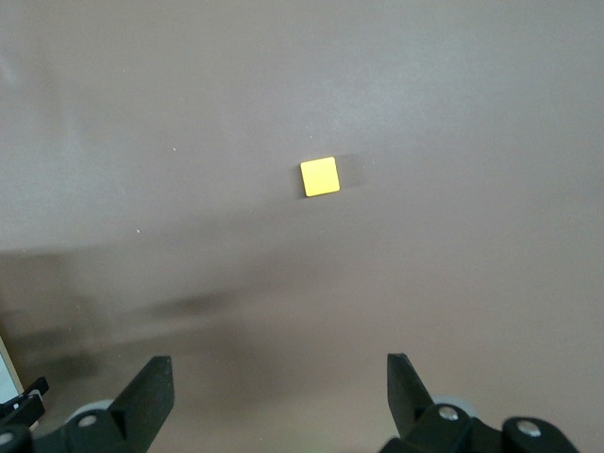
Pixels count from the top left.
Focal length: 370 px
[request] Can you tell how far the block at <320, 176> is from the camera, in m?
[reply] 0.535 metres
